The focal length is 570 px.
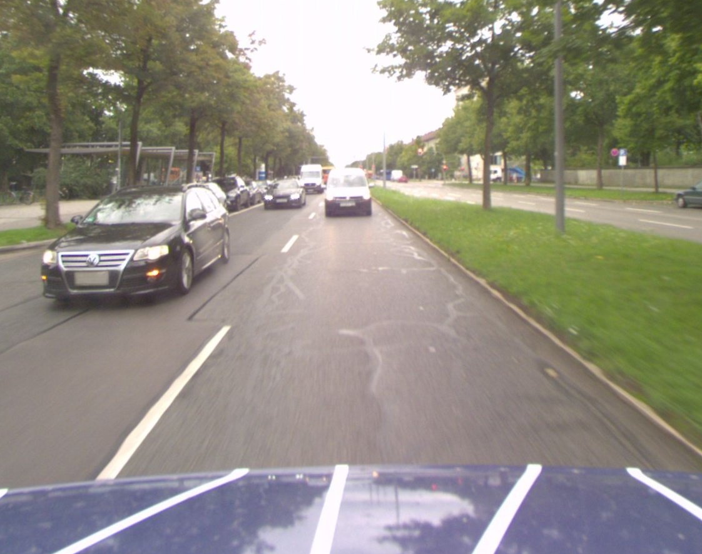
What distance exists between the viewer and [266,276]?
32.0ft

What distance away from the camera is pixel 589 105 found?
132 ft

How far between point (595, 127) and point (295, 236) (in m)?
38.3

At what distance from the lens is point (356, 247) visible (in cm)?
1301

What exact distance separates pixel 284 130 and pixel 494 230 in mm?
45838

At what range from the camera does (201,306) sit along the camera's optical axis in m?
7.58

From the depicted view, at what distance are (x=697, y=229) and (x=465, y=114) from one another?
5792cm

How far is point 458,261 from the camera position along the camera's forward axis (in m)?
9.67

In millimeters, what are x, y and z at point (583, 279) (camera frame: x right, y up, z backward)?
(3061, 6, -7658)

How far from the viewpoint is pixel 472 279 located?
8.29 metres

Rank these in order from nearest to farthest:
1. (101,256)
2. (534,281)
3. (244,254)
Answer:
(101,256) < (534,281) < (244,254)

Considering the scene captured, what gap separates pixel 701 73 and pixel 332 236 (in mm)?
20355

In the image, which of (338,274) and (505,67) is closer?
(338,274)

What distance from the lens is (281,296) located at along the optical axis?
8071 mm

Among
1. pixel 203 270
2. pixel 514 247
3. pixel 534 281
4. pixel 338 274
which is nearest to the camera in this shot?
pixel 534 281

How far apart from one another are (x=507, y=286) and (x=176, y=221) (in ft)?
16.9

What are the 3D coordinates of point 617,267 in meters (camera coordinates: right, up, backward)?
(3.89, 0.18, -8.46)

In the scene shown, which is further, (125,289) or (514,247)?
(514,247)

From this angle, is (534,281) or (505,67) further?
(505,67)

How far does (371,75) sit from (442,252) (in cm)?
676

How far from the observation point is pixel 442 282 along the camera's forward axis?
28.4 ft

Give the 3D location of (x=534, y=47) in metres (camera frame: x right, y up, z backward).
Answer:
(4.51, 5.62, -13.31)

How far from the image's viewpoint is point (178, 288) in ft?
24.3
